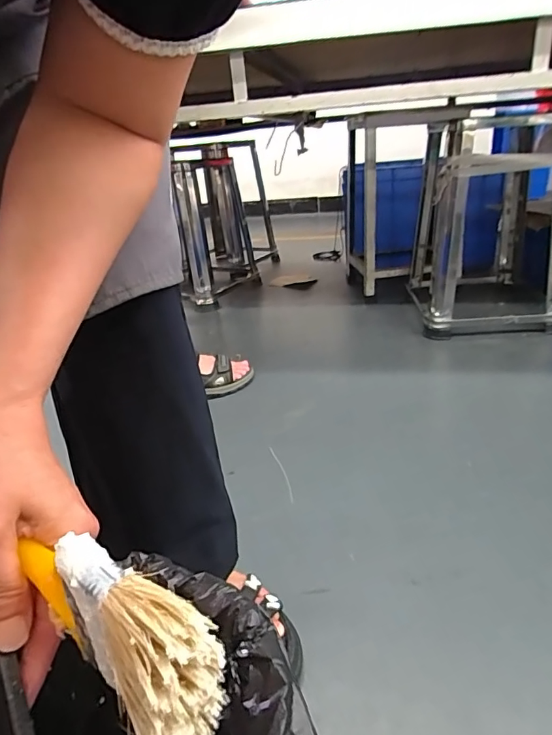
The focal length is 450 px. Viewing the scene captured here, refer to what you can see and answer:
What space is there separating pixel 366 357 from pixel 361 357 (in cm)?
2.2

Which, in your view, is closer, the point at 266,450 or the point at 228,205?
the point at 266,450

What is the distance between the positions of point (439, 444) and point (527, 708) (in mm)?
694

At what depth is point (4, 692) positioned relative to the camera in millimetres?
216

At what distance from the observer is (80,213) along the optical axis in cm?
26.8

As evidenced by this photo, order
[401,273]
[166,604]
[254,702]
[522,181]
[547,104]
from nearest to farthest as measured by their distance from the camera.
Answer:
[166,604], [254,702], [522,181], [401,273], [547,104]

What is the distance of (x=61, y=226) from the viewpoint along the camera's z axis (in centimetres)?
26.4

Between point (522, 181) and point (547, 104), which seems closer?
point (522, 181)

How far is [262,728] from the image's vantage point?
0.204 m

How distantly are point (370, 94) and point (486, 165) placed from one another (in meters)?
0.351

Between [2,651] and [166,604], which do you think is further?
[2,651]

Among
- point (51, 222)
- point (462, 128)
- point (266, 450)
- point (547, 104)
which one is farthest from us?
point (547, 104)

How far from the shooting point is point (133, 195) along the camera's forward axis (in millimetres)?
293

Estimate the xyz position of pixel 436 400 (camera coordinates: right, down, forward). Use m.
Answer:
(0.433, 0.088, 1.200)

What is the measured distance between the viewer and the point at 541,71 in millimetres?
859

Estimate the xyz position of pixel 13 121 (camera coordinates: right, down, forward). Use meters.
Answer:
(-0.183, -0.173, 0.321)

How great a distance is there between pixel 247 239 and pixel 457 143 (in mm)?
966

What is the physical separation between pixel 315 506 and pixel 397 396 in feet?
2.148

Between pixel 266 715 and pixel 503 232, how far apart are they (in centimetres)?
157.9

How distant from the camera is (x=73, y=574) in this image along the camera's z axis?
18.4 centimetres

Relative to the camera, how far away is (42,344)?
25.8 cm

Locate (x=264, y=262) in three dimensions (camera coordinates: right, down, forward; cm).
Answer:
(-5.4, -52.6, 226.6)

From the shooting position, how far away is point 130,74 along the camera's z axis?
24.9 cm
